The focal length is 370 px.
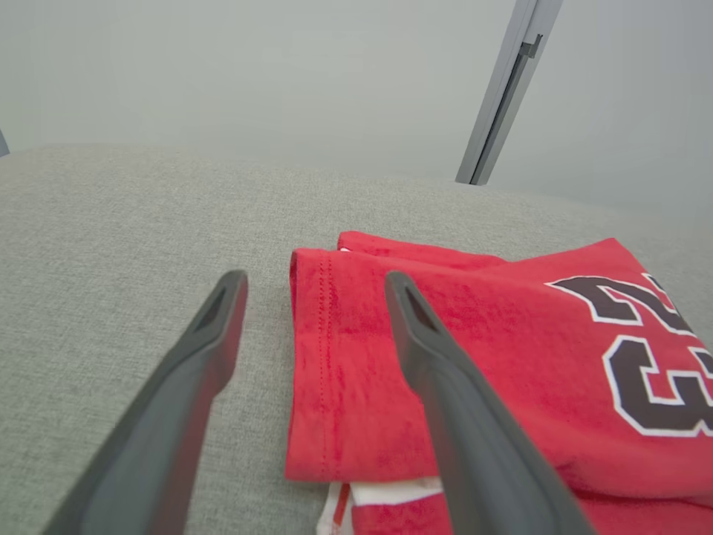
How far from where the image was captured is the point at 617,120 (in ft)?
2.132

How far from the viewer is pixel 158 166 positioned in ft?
1.138

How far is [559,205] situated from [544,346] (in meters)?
0.267

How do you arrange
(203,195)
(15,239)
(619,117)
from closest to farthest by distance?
(15,239) < (203,195) < (619,117)

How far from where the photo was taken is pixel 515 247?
0.304 m

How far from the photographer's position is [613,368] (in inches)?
7.16

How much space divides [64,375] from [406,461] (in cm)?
16.2

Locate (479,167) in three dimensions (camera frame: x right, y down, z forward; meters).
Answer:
(0.237, -0.194, 0.721)

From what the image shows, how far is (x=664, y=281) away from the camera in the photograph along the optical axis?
0.298 m

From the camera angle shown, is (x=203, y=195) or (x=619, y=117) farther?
(x=619, y=117)

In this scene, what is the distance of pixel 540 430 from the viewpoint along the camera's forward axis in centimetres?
15.6

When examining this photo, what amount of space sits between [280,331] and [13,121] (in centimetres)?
89.4

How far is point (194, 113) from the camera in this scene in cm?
65.5

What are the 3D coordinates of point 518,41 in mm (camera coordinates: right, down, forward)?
(258, -361, 580)

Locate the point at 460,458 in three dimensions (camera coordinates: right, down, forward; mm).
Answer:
(18, 32, 63)

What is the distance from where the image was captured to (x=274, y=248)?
0.846 ft

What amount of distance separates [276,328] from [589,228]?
315mm

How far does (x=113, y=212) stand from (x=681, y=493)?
37.2 centimetres

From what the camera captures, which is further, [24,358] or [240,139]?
[240,139]

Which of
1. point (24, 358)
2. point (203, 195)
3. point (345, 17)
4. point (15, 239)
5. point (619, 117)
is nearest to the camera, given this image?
point (24, 358)

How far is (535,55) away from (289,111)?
42.0cm

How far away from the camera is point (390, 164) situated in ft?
2.304

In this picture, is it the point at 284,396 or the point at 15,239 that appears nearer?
the point at 284,396
